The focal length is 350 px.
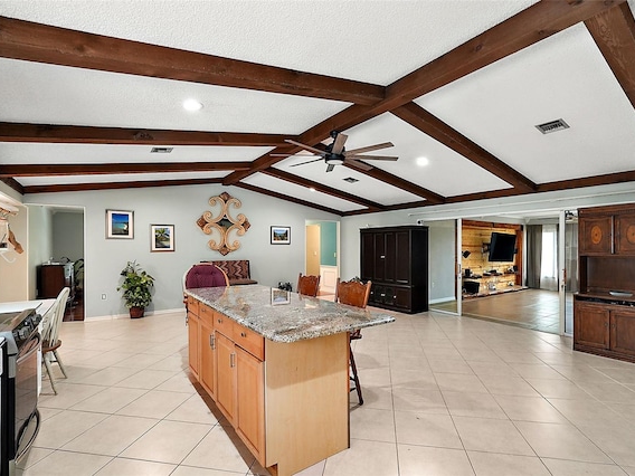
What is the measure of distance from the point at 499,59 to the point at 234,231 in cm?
668

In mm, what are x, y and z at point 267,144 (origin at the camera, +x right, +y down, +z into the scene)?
(-638, -1205, 4465)

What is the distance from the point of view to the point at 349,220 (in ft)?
31.3

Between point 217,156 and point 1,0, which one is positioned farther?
point 217,156

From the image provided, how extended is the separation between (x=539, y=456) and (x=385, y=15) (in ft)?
9.88

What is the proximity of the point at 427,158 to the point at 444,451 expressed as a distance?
3879mm

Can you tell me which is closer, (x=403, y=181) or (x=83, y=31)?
(x=83, y=31)

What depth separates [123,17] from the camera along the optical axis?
1.94 meters

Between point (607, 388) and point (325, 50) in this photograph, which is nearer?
point (325, 50)

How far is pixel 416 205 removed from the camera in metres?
7.48

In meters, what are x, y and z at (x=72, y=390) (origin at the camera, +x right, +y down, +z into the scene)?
(-2.40, 1.49, 3.43)

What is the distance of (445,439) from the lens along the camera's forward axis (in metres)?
2.50

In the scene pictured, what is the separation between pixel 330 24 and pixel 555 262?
1049 cm

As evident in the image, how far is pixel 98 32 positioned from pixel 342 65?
5.29 feet

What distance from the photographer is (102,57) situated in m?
2.11

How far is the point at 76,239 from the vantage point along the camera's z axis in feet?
31.9

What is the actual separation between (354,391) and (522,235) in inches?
373

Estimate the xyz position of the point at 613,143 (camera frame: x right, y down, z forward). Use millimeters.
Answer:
(3337, -1068, 3819)

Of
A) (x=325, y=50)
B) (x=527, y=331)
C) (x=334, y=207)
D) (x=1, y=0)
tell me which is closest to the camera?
(x=1, y=0)

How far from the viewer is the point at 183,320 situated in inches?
259

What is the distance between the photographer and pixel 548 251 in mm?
9924

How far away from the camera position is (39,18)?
1914mm

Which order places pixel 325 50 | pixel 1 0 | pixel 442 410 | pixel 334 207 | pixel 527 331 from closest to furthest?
pixel 1 0 < pixel 325 50 < pixel 442 410 < pixel 527 331 < pixel 334 207
